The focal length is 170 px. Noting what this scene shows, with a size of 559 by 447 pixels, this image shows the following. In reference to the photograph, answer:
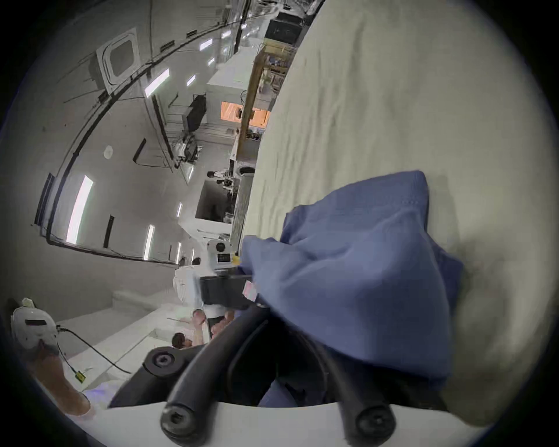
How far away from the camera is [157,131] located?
4090mm

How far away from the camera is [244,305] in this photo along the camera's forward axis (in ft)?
0.62

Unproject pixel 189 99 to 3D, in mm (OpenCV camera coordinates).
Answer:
(-4331, -5935, 5657)

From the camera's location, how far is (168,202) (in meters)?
6.29

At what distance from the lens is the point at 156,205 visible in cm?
556.6

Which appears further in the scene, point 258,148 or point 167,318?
point 167,318

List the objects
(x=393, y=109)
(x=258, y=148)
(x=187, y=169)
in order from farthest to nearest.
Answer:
(x=187, y=169)
(x=258, y=148)
(x=393, y=109)

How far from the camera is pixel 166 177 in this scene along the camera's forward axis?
6.05 metres

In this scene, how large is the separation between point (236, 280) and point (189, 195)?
788.7cm

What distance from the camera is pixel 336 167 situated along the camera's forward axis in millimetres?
121

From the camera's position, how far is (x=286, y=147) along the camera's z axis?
1.013 ft

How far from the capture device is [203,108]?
18.164ft

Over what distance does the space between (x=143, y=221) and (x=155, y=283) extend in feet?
7.95

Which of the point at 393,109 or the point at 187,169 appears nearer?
the point at 393,109

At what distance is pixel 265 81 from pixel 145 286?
8.79 m

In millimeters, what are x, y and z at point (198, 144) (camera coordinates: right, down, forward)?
(-4160, -4027, 7176)

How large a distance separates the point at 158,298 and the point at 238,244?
5.46m

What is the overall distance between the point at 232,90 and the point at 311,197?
745.3cm

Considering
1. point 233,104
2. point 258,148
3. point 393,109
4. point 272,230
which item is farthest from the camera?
point 233,104

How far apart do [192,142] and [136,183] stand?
3436 mm

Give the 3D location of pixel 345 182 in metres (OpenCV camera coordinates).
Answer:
(0.046, -0.028, 0.107)

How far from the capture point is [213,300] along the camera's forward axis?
0.20 metres
